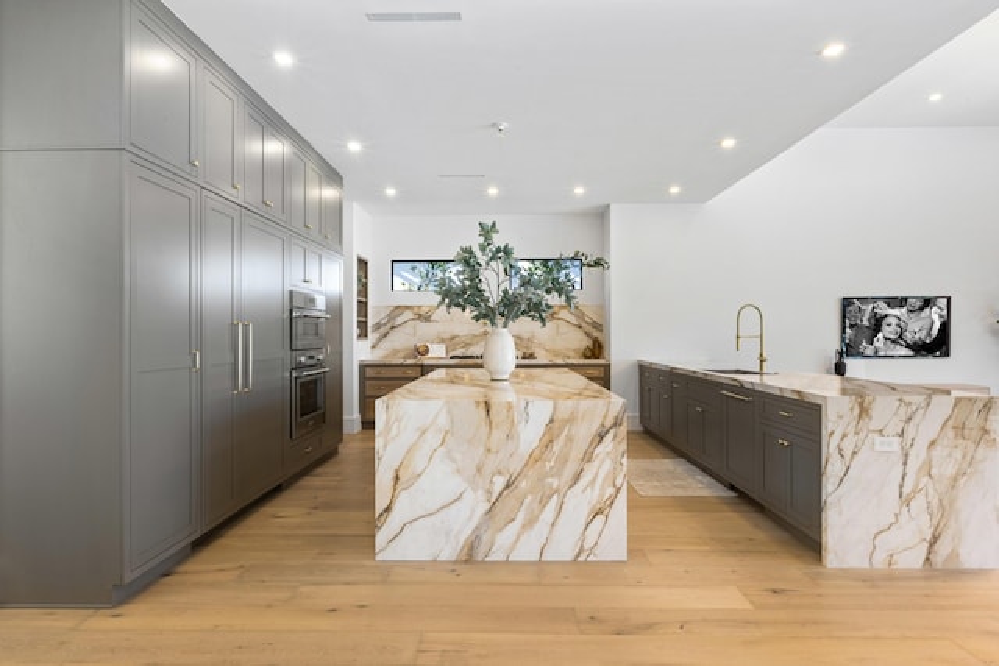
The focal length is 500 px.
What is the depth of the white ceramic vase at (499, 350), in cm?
309.4
